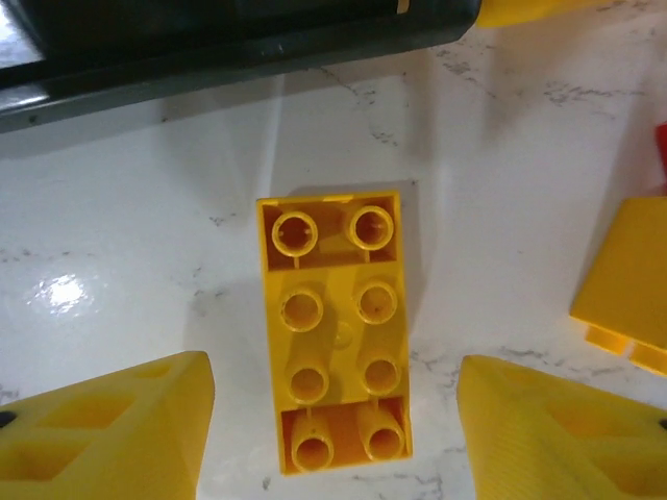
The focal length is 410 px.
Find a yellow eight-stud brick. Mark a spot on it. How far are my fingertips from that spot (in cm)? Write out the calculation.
Where the fingertips would meet: at (336, 375), depth ≈ 9.5 cm
Yellow eight-stud brick: at (336, 328), depth ≈ 9.0 cm
Ahead = object depth - fingertip depth = 9.0 - 9.5 = -0.5 cm
Right of the fingertips ≈ 0.0 cm
Down from the fingertips ≈ -1.2 cm
Distance = sqrt(ahead^2 + right^2 + down^2) = sqrt((-0.5)^2 + 0.0^2 + (-1.2)^2) = 1.3 cm
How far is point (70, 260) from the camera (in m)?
0.101
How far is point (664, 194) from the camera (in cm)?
11.9
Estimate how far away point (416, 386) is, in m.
0.115
